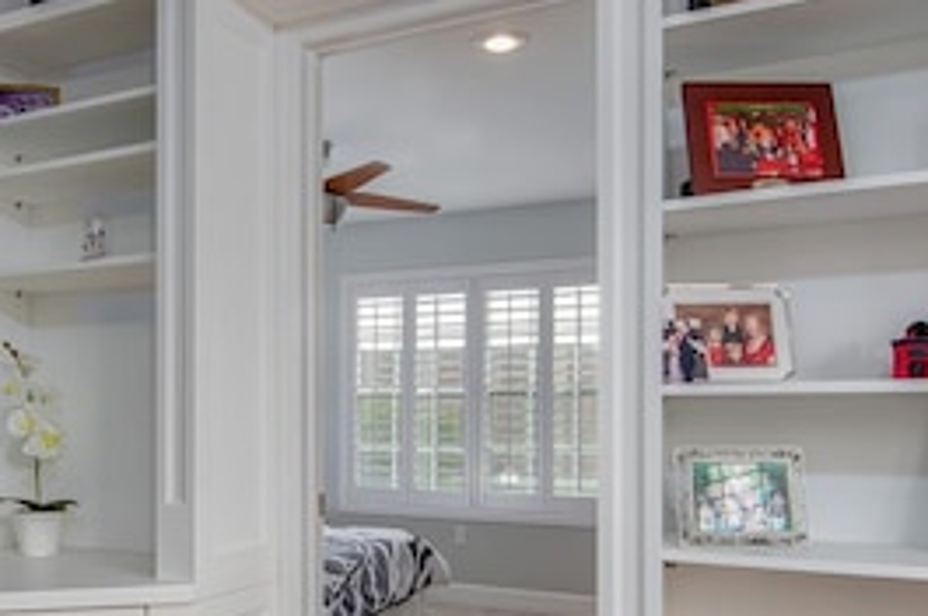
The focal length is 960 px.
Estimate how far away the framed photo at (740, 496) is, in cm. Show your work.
Opposite edges: (675, 496), (802, 496)
Actual size ≈ 23.5 cm
Size in the image = 802 − 675 = 127 px
Depth = focal length × actual size ÷ size in the image = 960 × 23.5 ÷ 127 = 177.6 cm
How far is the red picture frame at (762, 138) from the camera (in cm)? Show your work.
Opposite edges: (684, 138), (841, 138)
Actual size ≈ 28.9 cm
Size in the image = 841 − 684 = 157 px
Depth = focal length × actual size ÷ size in the image = 960 × 28.9 ÷ 157 = 176.7 cm
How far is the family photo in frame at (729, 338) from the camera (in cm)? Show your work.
Opposite edges: (663, 346), (792, 346)
Actual size ≈ 23.3 cm
Size in the image = 792 − 663 = 129 px
Depth = focal length × actual size ÷ size in the image = 960 × 23.3 ÷ 129 = 173.4 cm
